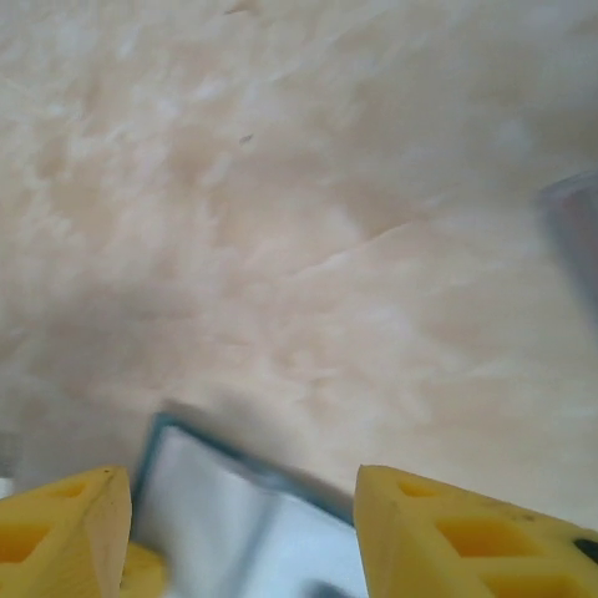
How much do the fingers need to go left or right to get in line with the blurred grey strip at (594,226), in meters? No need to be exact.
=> 0.15 to the right
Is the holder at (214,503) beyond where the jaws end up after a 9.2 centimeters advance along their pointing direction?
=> Yes.
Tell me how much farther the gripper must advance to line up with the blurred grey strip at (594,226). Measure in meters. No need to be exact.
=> 0.12
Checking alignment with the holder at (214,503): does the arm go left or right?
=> left
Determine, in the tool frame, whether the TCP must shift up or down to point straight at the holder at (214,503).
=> down
